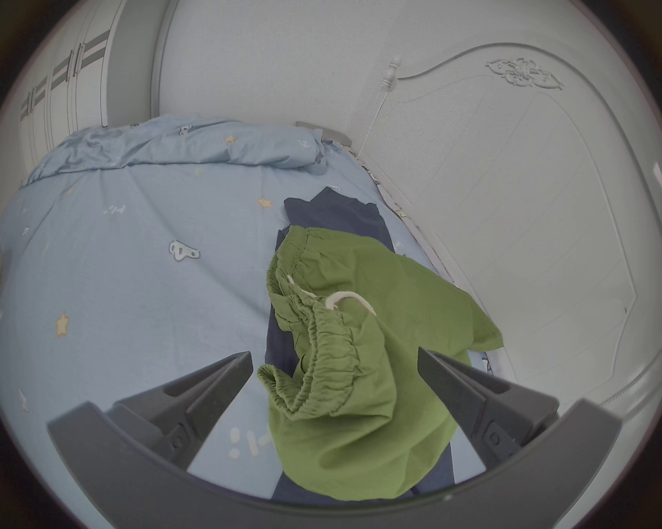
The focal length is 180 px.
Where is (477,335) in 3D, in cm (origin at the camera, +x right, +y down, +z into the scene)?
(28.4, 13.6, 26.8)

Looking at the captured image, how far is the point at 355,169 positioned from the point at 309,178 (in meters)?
0.260

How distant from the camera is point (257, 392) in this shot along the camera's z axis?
0.153 meters

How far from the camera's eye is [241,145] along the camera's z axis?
414mm

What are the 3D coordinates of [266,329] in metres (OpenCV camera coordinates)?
(-0.077, 0.077, 0.201)

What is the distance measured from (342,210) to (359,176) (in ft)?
1.030

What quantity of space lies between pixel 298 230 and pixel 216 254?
0.423 feet

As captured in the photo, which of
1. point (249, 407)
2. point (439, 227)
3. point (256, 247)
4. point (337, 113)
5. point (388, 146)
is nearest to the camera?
point (249, 407)

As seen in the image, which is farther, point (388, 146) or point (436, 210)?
point (388, 146)

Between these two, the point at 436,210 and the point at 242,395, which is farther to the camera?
the point at 436,210

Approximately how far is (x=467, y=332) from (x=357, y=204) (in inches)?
14.93

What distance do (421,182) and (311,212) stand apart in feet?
1.257

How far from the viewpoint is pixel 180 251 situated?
21.8 cm

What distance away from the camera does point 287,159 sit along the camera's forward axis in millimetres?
465

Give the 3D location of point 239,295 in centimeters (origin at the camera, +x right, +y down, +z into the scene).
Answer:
(-11.7, 4.0, 21.5)

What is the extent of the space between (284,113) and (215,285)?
144.6 centimetres

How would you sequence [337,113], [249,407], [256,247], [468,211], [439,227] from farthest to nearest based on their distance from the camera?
[337,113] → [439,227] → [468,211] → [256,247] → [249,407]

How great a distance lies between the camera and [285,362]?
0.583 ft

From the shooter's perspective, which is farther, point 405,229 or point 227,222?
point 405,229

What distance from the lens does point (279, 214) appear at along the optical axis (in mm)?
342

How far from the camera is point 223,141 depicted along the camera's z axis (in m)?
0.394

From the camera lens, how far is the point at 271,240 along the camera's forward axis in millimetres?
291

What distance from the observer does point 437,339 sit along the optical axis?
0.701 ft
